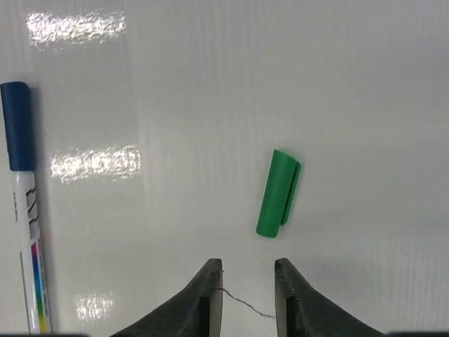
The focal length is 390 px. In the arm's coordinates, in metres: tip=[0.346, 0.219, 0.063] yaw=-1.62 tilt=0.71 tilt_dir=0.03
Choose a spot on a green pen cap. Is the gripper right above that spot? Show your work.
Green pen cap: pixel (285, 170)
Spot straight below the gripper: (255, 239)
Offset right in the image ≈ 0.014 m
Offset up in the image ≈ 0.035 m
Image right, in the arm's axes = (cos(yaw), sin(yaw)) = (cos(-1.62), sin(-1.62)) = (-0.049, -0.999)
Image up, in the arm's axes = (-sin(yaw), cos(yaw)) = (0.999, -0.049)
Move = offset right × image right + offset up × image up = 0.014 × (-0.049, -0.999) + 0.035 × (0.999, -0.049) = (0.034, -0.016) m
New position = tip + move = (0.346, 0.219) + (0.034, -0.016) = (0.380, 0.203) m
Length of the move = √(0.034² + (-0.016)²) = 0.038 m
Lined up (within 0.02 m)? 0.038 ≥ 0.02, so no
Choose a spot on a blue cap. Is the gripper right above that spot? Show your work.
Blue cap: pixel (15, 92)
Spot straight below the gripper: (255, 239)
Offset right in the image ≈ -0.112 m
Offset up in the image ≈ 0.073 m
Image right, in the arm's axes = (cos(yaw), sin(yaw)) = (cos(-1.62), sin(-1.62)) = (-0.049, -0.999)
Image up, in the arm's axes = (-sin(yaw), cos(yaw)) = (0.999, -0.049)
Move = offset right × image right + offset up × image up = -0.112 × (-0.049, -0.999) + 0.073 × (0.999, -0.049) = (0.078, 0.108) m
New position = tip + move = (0.346, 0.219) + (0.078, 0.108) = (0.424, 0.327) m
Length of the move = √(0.078² + 0.108²) = 0.133 m
Lined up (within 0.02 m)? 0.133 ≥ 0.02, so no
